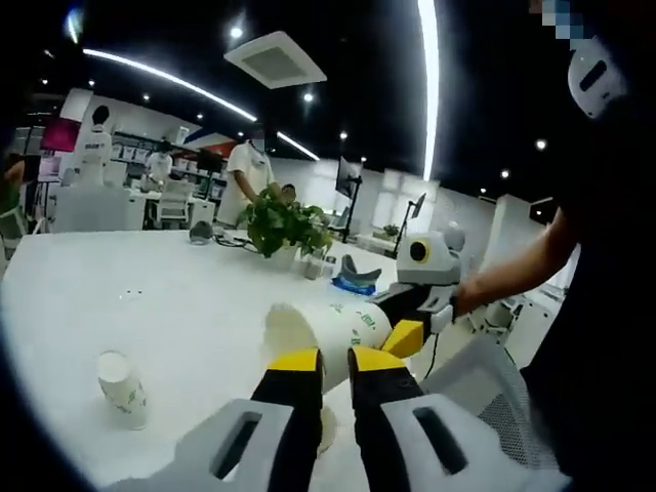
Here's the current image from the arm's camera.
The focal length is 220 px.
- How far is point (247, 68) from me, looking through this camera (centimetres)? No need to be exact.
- Maybe 180 centimetres.
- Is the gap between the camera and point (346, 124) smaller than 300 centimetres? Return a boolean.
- False
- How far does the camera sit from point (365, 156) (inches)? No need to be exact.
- Depth: 217 inches.
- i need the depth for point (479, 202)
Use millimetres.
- It's 4770 millimetres away.
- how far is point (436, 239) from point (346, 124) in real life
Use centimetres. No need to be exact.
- Close to 456 centimetres.
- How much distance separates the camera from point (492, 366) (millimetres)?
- Its depth is about 218 millimetres.
